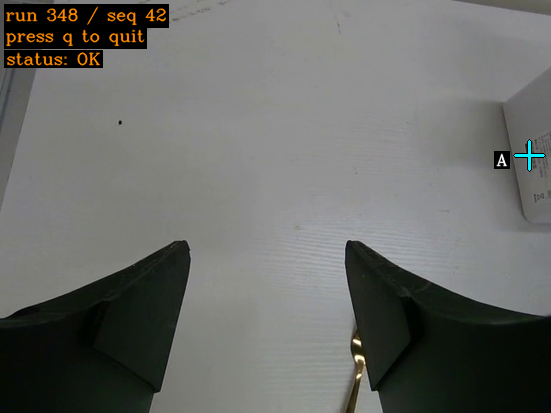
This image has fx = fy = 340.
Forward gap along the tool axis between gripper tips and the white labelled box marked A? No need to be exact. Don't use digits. one hundred seventy millimetres
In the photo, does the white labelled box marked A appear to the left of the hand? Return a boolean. false
